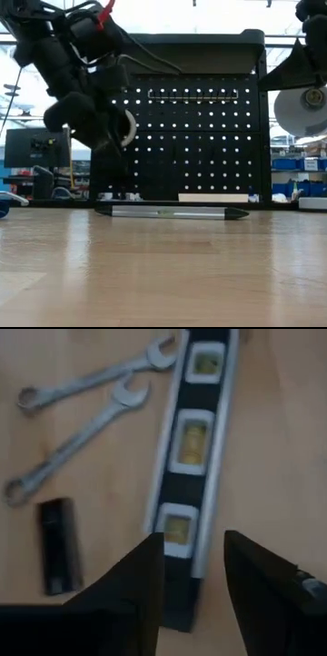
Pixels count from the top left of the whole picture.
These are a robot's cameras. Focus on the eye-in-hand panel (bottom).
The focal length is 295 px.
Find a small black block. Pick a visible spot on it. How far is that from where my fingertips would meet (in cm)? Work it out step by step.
Where the fingertips would meet: at (192, 546), depth ~ 11.0 cm
Small black block: at (58, 547), depth ~ 20.3 cm
Ahead = object depth - fingertip depth = 20.3 - 11.0 = 9.3 cm
Right of the fingertips ~ -8.4 cm
Down from the fingertips ~ 1.7 cm
Total distance = sqrt(ahead**2 + right**2 + down**2) = sqrt(9.3**2 + (-8.4)**2 + 1.7**2) = 12.6 cm
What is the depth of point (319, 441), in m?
0.188
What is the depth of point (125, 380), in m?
0.233
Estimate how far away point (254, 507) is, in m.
0.189
